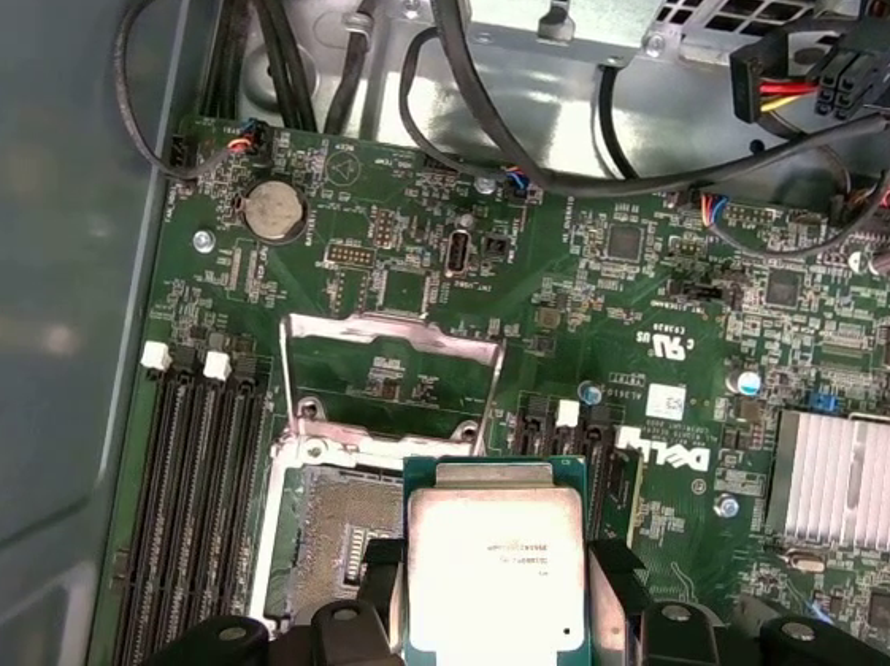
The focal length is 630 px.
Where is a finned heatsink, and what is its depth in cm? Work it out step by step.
Location: (849, 474)
Edges: (838, 544), (854, 421)
Size in the image = √((854 − 838)² + (544 − 421)²) = 124 px
Actual size ≈ 4.1 cm
Distance = focal length × actual size / size in the image = 630 × 4.1 / 124 = 20.8 cm
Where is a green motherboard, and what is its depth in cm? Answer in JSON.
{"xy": [627, 317], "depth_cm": 22.0}
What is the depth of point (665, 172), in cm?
23.5
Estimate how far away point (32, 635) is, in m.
0.188
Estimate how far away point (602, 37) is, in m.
0.141
